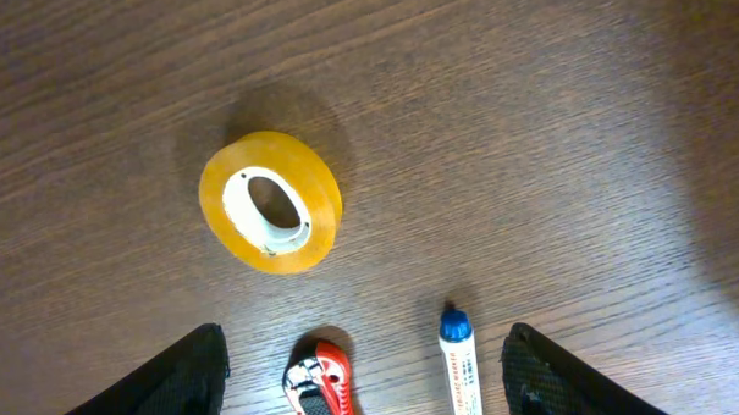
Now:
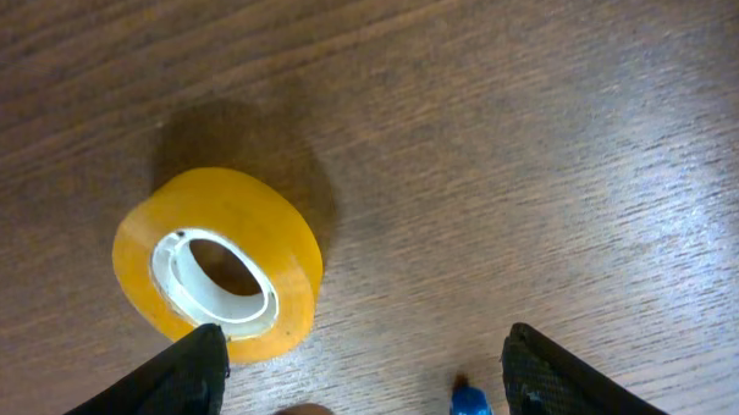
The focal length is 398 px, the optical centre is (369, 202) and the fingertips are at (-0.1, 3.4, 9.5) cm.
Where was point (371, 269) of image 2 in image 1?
[378, 209]
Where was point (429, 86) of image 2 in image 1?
[416, 71]
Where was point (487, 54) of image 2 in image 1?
[455, 48]
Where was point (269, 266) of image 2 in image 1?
[306, 196]
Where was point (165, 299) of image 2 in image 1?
[231, 221]
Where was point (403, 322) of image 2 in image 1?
[402, 254]
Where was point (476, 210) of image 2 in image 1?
[453, 162]
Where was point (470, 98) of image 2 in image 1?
[444, 80]
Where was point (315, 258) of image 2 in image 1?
[337, 199]
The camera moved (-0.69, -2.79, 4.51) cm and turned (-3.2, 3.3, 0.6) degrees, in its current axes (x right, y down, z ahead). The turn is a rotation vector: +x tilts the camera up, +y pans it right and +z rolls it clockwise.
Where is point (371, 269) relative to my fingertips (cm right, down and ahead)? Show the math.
Match in image 1: (378, 209)
Lens distortion: small
Corrected for the turn = (378, 209) rotated by (3.2, -3.3, -0.6) degrees = (355, 187)
Disparity in y = 187 − 269 = -82 px
Pixels from centre = 187 − 202 = -15 px
Depth = (focal length × move down − pixels from centre × move ahead) ÷ disparity = (398 × (-2.79) − (-15) × 4.51) ÷ (-82) = (-1110.42 − (-67.65)) ÷ (-82) = -1042.77 ÷ (-82) = 12.7 cm
Right of the camera = (x − centre x) × depth ÷ focal length = (371 − 369) × 12.7 ÷ 398 = 0.1 cm
Down from the camera = (y − centre y) × depth ÷ focal length = (269 − 202) × 12.7 ÷ 398 = 2.1 cm
From the fingertips = (right, down, depth) − fingertips = (0.1, 2.1, 12.7) − (-0.1, 3.4, 9.5) = (0.2, -1.3, 3.2) cm
Between the fingers? no
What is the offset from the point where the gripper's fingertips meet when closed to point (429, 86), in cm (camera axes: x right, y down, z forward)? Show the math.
Match in image 1: (416, 71)
Lens distortion: small
Corrected for the turn = (416, 71) rotated by (3.2, -3.3, -0.6) degrees = (392, 46)
Disparity in y = 46 − 86 = -40 px
Pixels from centre = 46 − 202 = -156 px
Depth = (focal length × move down − pixels from centre × move ahead) ÷ disparity = (398 × (-2.79) − (-156) × 4.51) ÷ (-40) = (-1110.42 − (-703.56)) ÷ (-40) = -406.86 ÷ (-40) = 10.2 cm
Right of the camera = (x − centre x) × depth ÷ focal length = (429 − 369) × 10.2 ÷ 398 = 1.5 cm
Down from the camera = (y − centre y) × depth ÷ focal length = (86 − 202) × 10.2 ÷ 398 = -3.0 cm
From the fingertips = (right, down, depth) − fingertips = (1.5, -3.0, 10.2) − (-0.1, 3.4, 9.5) = (1.6, -6.4, 0.7) cm
Between the fingers? no
